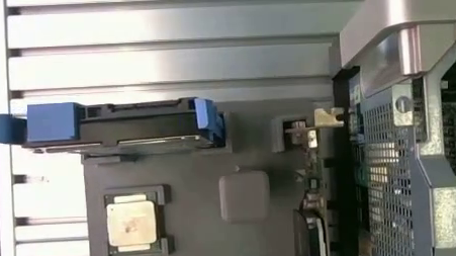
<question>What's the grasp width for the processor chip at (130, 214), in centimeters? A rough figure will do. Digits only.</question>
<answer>4</answer>
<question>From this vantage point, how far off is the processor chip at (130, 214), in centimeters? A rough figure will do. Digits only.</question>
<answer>35</answer>
